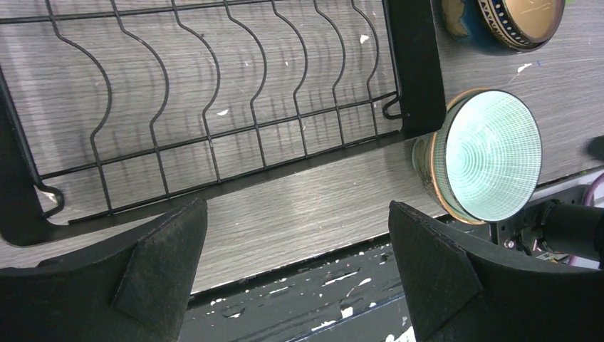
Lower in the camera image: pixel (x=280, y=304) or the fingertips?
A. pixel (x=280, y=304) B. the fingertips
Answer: A
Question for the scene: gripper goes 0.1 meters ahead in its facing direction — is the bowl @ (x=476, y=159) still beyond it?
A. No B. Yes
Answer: B
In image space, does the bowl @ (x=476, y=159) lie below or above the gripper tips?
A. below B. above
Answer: B
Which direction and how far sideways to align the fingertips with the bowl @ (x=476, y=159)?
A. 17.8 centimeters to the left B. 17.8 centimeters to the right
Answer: B
